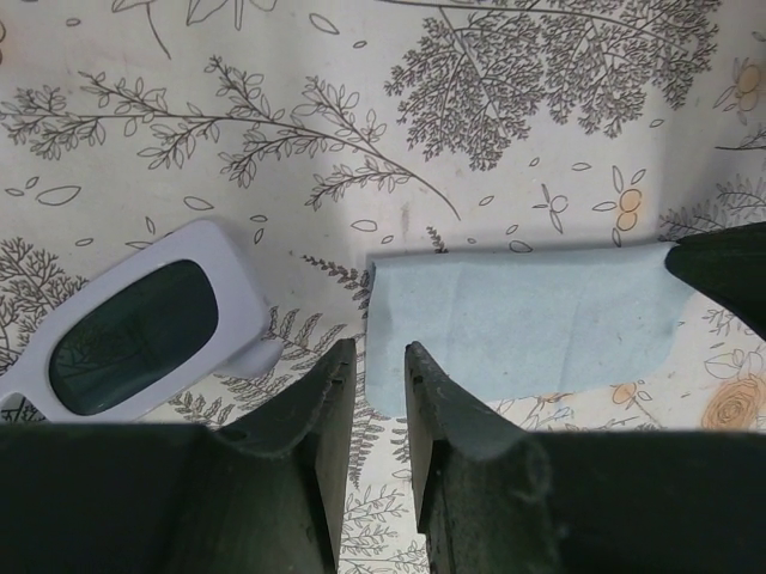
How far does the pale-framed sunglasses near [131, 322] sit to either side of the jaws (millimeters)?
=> left by 69 millimeters
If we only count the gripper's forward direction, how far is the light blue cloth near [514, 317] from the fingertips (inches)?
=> approximately 1.1 inches
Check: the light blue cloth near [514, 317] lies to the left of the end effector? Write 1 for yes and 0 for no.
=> 0
